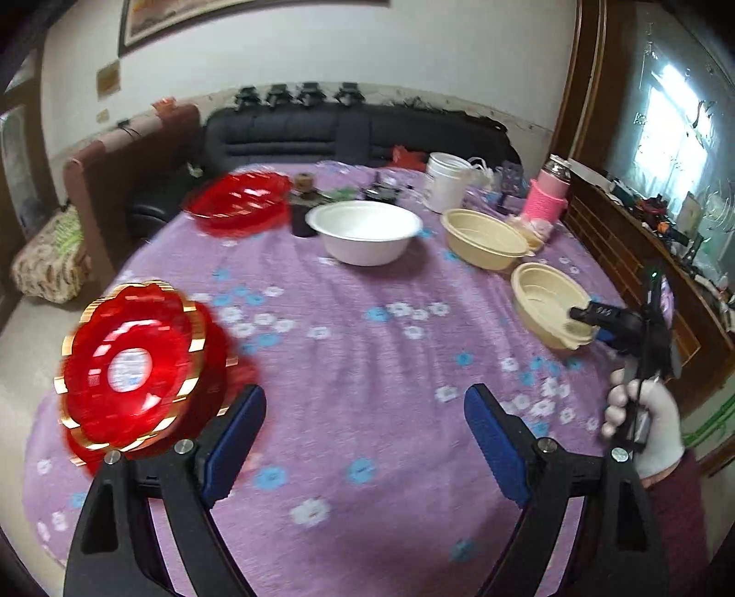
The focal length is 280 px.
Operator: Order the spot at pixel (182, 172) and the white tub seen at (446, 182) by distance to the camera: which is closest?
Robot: white tub seen at (446, 182)
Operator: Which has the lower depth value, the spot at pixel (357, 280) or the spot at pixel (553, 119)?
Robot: spot at pixel (357, 280)
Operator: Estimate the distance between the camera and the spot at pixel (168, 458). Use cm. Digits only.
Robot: 6.2
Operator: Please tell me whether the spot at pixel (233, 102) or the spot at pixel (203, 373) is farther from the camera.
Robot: spot at pixel (233, 102)
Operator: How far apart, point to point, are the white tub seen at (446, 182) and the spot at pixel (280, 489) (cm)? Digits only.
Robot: 52.3
